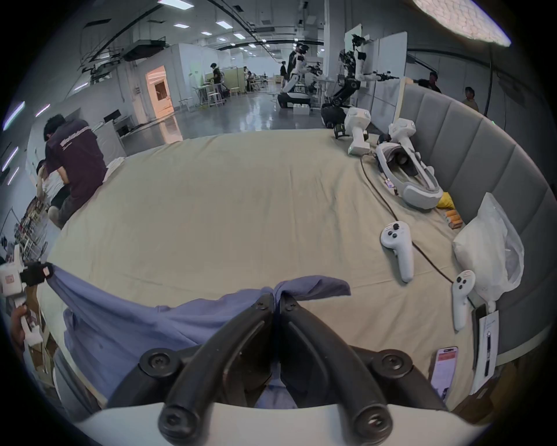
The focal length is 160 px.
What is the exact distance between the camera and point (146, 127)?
13.093ft

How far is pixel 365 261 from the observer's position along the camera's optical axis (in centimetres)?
28.6

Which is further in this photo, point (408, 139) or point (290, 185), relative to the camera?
point (408, 139)

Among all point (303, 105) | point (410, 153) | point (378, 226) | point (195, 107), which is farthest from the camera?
point (195, 107)

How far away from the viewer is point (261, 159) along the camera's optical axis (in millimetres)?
535

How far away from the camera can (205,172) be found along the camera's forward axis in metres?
0.502

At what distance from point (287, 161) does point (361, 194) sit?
258 mm

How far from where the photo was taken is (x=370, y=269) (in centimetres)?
27.5

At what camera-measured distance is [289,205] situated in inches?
15.17

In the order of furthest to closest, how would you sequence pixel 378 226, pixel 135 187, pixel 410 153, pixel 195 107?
pixel 195 107
pixel 135 187
pixel 410 153
pixel 378 226

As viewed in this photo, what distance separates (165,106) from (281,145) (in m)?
7.504

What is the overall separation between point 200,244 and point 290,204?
0.732 feet

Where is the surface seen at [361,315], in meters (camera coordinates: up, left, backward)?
(-0.153, -0.136, -0.223)

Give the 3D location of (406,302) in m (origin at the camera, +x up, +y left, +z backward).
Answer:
(-0.148, -0.237, -0.224)

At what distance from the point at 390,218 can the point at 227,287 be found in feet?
1.307

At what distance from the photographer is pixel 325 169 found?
1.608 feet

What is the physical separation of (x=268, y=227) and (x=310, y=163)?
0.292 meters

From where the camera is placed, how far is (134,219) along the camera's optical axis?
0.372 meters

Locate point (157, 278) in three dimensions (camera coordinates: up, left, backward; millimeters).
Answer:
(-112, 249, -265)

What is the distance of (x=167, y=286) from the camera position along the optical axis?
0.257 metres

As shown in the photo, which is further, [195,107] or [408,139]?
[195,107]

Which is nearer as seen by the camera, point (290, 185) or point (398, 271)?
point (398, 271)

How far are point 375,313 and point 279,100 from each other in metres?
3.932
